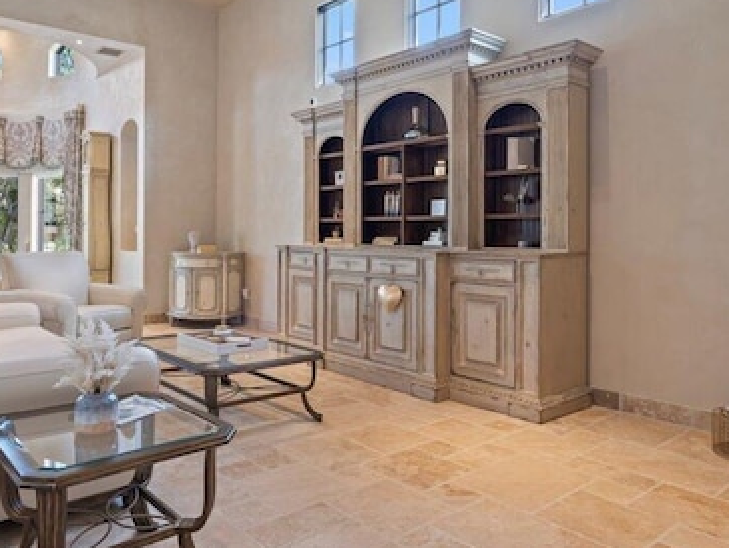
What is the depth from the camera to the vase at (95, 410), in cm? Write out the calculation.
Opposite edges: (72, 413), (116, 413)
True size across the view ≈ 14.5 cm
Apparent size = 116 - 72 = 44 px
Focal length ≈ 590 px
Depth = focal length × true size / apparent size = 590 × 14.5 / 44 = 194.4 cm
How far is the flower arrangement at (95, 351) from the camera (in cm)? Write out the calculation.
Opposite edges: (107, 324), (79, 394)
True size across the view ≈ 25.4 cm
Apparent size = √((107 - 79)² + (394 - 324)²) = 75 px
Depth = focal length × true size / apparent size = 590 × 25.4 / 75 = 199.8 cm
